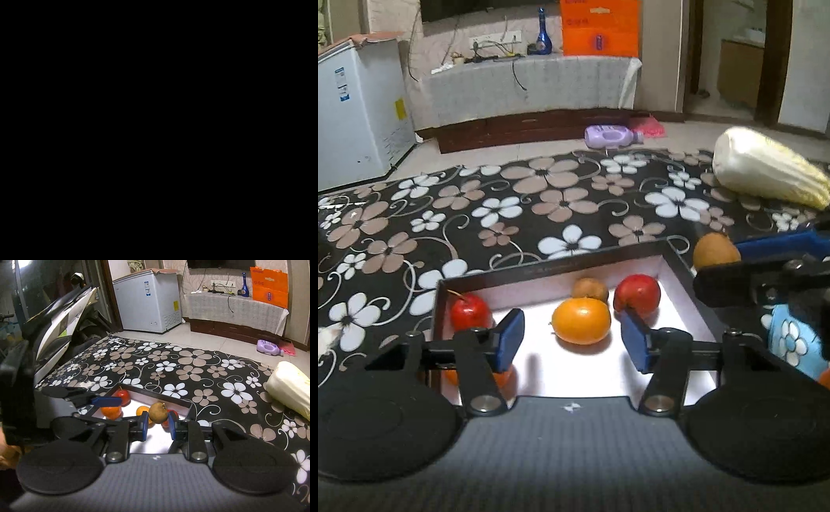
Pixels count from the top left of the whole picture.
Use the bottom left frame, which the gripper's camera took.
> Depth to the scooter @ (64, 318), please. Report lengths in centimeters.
Approximately 85.8 centimeters.
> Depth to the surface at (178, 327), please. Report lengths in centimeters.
Approximately 197.2 centimeters.
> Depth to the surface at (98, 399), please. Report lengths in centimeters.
Approximately 21.1 centimeters.
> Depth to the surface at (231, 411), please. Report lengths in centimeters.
Approximately 25.3 centimeters.
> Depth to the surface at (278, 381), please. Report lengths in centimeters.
Approximately 20.8 centimeters.
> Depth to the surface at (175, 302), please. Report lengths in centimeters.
Approximately 185.5 centimeters.
